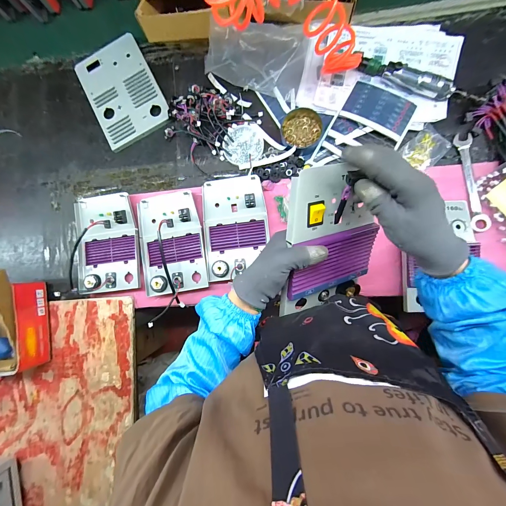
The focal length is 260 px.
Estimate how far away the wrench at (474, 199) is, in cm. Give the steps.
Opposite edges: (461, 133), (483, 232)
Physical span parallel to the image plane ≈ 21.6 cm
Apparent span = √((483 − 461)² + (232 − 133)²) = 101 px
Distance from the camera = focal length × physical span ÷ apparent span = 260 × 21.6 ÷ 101 = 55.6 cm
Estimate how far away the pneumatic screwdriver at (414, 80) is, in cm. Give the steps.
Opposite edges: (361, 61), (482, 103)
Physical span parallel to the image plane ≈ 28.4 cm
Apparent span = √((482 − 361)² + (103 − 61)²) = 128 px
Distance from the camera = focal length × physical span ÷ apparent span = 260 × 28.4 ÷ 128 = 57.7 cm
